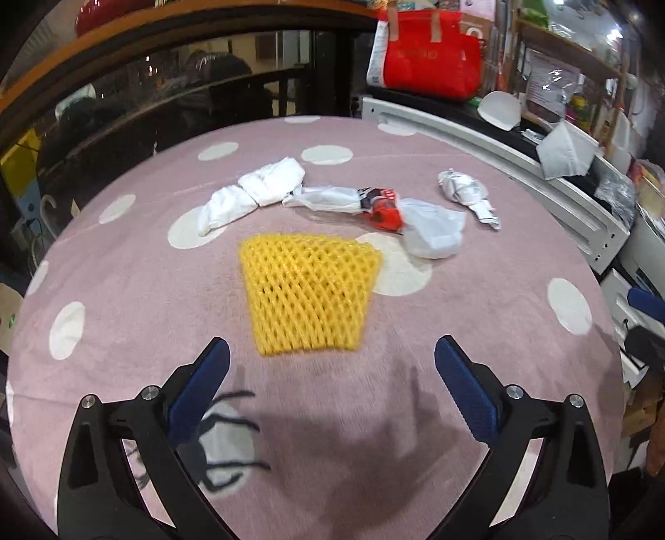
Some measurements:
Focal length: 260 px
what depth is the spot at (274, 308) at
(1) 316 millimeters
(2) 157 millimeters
2
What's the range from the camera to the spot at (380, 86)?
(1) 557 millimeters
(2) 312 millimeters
1
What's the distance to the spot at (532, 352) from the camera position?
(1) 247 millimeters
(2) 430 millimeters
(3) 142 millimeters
3
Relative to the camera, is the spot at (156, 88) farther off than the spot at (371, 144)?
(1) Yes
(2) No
1
